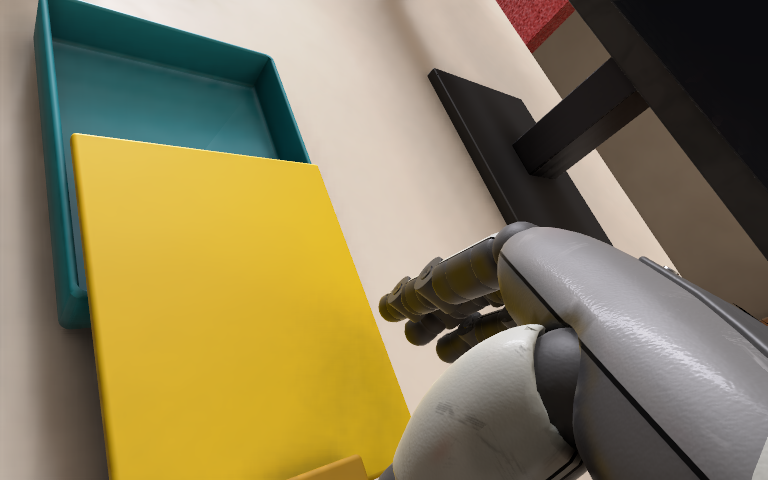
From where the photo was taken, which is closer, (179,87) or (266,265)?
(266,265)

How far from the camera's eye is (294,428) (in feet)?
0.558

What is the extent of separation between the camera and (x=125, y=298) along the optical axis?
0.526 ft

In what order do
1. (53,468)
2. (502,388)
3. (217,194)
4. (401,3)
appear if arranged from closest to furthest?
(502,388) → (53,468) → (217,194) → (401,3)

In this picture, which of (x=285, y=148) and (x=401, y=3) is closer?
(x=285, y=148)

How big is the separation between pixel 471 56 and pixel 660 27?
253mm

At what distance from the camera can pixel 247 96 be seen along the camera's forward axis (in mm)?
306

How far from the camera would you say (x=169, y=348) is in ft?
0.524

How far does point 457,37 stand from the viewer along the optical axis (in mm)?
612

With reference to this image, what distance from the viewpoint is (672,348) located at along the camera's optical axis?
6.0 cm

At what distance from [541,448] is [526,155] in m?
0.440

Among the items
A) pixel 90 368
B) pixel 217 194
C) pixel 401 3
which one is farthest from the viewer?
pixel 401 3

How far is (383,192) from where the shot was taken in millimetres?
341

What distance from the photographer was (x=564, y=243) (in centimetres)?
9.5

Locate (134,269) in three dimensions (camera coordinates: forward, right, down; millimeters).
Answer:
(167, -87, 10)

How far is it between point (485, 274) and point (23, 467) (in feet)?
0.508

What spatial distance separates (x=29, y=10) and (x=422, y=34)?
0.393 meters

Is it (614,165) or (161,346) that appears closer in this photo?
(161,346)

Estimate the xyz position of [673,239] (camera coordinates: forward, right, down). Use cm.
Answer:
(261.8, 157.3, -0.3)

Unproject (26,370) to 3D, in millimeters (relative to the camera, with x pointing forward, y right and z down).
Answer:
(165, -122, 45)

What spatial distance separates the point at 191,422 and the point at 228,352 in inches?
1.05

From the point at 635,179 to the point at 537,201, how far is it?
266.9cm

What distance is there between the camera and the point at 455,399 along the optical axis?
0.255 ft
